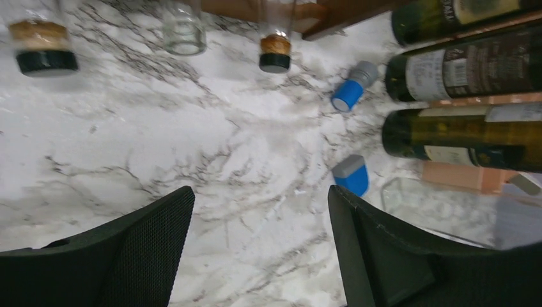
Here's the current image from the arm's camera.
Were the photo printed and hung upside down on a wall, which of the wine bottle at (479, 135) or the white label at (424, 64) would be seen nearer the floor?

The white label.

To group a napkin with the white label at (424, 64), which side of the photo, right or left, should it be placed on?

Right.

Once the picture is rotated 180 degrees, which would have the smaller top-origin y pixel value, the white label at (424, 64) or the wine bottle at (479, 135)?

The wine bottle.

